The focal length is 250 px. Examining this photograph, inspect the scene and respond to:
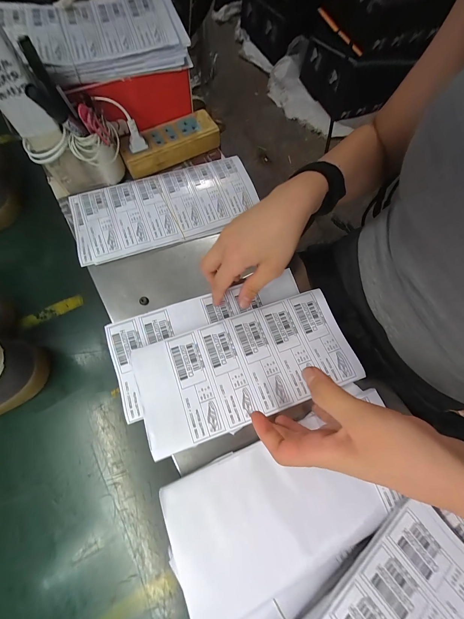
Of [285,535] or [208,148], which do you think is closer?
[285,535]

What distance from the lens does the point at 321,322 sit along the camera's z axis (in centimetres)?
31.8

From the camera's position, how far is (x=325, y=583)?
0.247m

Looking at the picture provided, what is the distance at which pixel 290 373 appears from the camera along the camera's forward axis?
0.292 m

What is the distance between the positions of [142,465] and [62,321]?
0.721 ft

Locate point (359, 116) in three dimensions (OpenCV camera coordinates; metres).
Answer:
(0.732, -1.107, 1.453)

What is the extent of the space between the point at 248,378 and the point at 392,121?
0.330 m

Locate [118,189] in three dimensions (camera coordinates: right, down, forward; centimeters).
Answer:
(-16.8, -17.6, 37.2)

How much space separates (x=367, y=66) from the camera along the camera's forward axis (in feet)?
4.027

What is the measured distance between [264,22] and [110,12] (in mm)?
1618

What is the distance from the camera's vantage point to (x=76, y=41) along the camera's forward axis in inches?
12.37

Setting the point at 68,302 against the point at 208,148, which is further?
the point at 208,148

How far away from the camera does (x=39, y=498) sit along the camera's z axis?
285 millimetres

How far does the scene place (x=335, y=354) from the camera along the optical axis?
30.2 cm

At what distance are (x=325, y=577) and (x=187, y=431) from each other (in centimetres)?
19.0

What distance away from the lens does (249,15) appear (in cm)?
144.3

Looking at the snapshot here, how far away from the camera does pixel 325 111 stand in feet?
4.730

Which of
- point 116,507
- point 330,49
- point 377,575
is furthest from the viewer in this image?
point 330,49

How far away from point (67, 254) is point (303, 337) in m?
0.356

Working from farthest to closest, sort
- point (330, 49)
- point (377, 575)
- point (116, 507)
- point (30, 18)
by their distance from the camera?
point (330, 49)
point (30, 18)
point (116, 507)
point (377, 575)

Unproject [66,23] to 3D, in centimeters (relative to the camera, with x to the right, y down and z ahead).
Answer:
(-20.8, -35.9, 31.7)

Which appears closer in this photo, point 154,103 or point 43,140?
point 43,140

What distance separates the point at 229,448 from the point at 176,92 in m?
0.499
